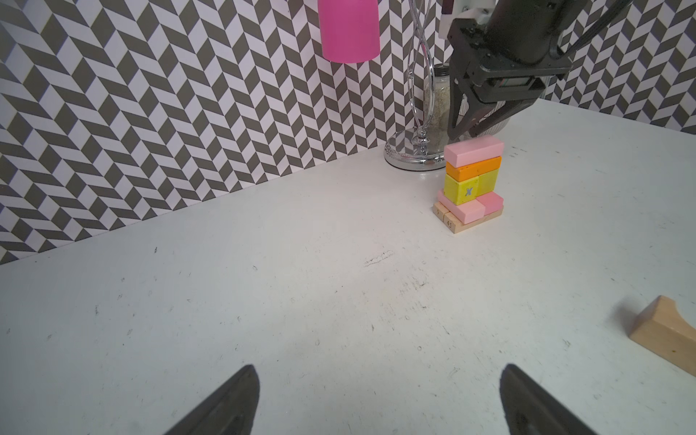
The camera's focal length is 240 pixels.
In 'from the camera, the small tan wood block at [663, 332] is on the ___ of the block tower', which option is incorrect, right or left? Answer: left
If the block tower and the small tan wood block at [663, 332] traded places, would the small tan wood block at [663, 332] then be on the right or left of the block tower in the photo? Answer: left
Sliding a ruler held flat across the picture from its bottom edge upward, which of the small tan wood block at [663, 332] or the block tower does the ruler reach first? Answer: the small tan wood block
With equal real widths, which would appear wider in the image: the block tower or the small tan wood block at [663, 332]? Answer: the small tan wood block
